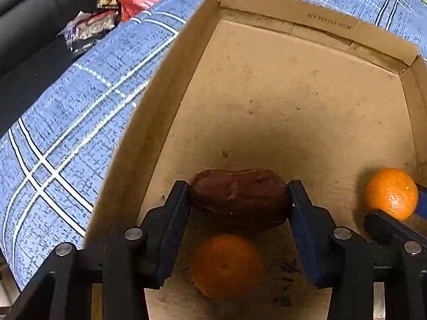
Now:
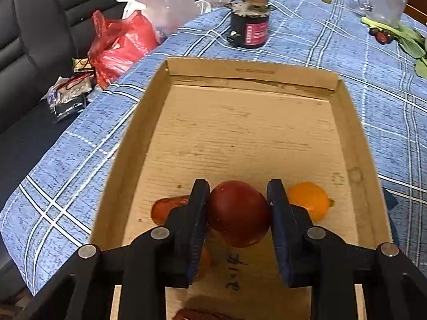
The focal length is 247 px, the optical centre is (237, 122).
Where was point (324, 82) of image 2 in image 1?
[401, 54]
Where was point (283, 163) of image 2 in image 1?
[351, 140]
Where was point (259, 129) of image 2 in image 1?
[329, 92]
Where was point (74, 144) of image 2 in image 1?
[82, 80]
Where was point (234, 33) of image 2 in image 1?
out of view
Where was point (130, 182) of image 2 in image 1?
[155, 141]
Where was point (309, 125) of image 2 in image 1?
[382, 100]
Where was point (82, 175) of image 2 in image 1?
[87, 124]
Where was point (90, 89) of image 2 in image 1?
[112, 26]
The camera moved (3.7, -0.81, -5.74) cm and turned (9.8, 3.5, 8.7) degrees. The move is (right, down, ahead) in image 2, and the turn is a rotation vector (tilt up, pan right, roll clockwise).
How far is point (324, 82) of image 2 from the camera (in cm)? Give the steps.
Match in image 1: (401, 54)
Lens distortion: too large to triangulate
Estimated depth ≈ 27.0 cm
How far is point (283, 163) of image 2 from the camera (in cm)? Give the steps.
Match in image 1: (351, 140)
Lens distortion: too large to triangulate
Estimated depth ≈ 22.3 cm
